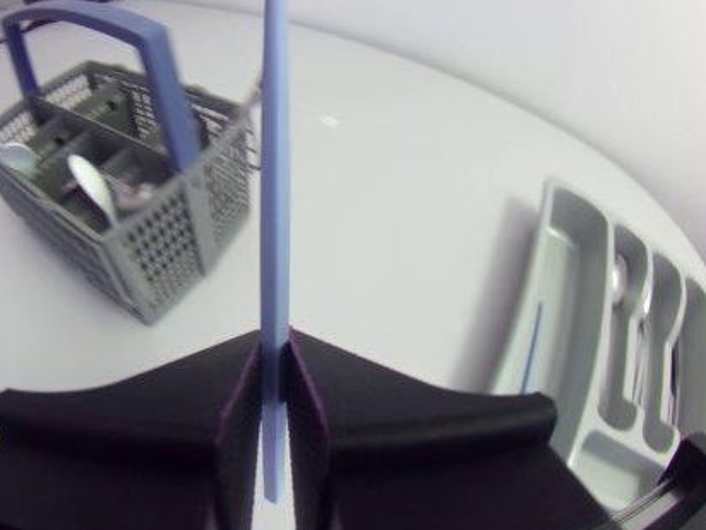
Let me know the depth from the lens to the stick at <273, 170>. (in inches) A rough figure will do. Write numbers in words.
four inches
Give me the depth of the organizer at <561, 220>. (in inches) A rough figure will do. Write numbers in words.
sixteen inches
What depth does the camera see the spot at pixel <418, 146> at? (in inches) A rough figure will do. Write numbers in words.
eighteen inches
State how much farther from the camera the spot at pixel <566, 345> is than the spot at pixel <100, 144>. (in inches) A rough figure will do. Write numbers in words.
three inches
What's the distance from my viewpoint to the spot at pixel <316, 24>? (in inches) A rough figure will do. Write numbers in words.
twenty-five inches
